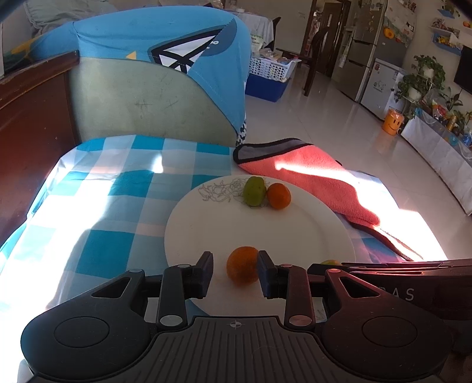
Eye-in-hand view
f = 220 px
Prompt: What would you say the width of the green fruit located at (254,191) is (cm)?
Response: 3 centimeters

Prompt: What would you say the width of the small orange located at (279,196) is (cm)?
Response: 3 centimeters

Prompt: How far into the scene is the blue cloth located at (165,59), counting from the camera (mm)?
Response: 264 millimeters

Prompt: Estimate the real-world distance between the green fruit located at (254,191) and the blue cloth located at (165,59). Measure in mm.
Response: 237 millimeters

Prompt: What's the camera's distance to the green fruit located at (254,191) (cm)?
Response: 25 centimeters

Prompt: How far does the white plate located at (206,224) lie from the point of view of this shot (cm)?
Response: 23 centimeters

